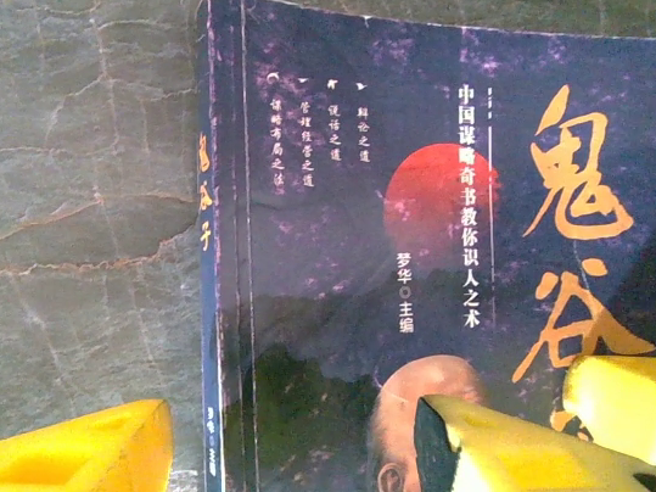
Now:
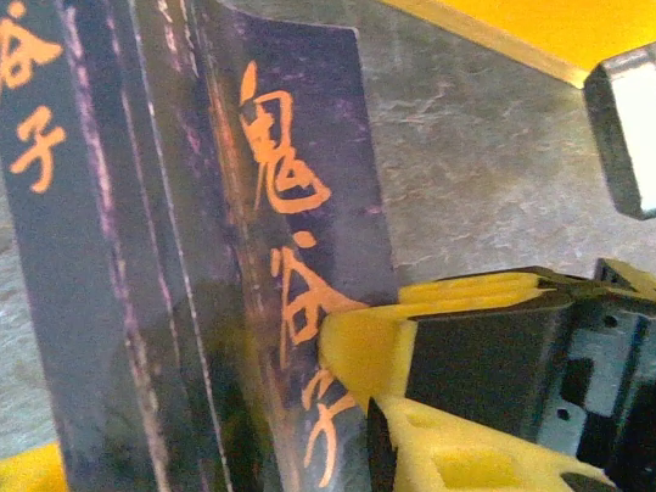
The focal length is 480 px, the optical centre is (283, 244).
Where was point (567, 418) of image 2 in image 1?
out of view
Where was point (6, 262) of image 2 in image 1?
[191, 237]
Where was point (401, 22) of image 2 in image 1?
out of view
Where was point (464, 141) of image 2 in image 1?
out of view
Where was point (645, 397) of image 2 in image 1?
out of view
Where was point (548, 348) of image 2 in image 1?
out of view
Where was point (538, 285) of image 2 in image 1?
out of view
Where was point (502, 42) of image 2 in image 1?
out of view
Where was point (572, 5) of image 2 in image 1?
out of view
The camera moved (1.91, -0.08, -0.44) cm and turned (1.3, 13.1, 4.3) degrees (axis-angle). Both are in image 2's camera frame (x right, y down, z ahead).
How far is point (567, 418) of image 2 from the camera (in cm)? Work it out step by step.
In image 1: out of view, so can't triangulate
Depth by eye ≈ 11.6 cm
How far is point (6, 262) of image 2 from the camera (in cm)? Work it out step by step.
In image 1: (191, 237)
Lens distortion: small
Without the rotation = (191, 237) rotated by (-1.3, -13.1, -4.3) degrees = (70, 260)
Parallax in x = 70 - 6 = 64 px
Pixels from centre = 70 - 283 = -213 px
Depth = (focal length * move right - pixels from centre * move ahead) / parallax = (480 * 1.91 - (-213) * (-0.44)) / 64 = (916.8 - 93.72) / 64 = 823.08 / 64 = 12.9 cm
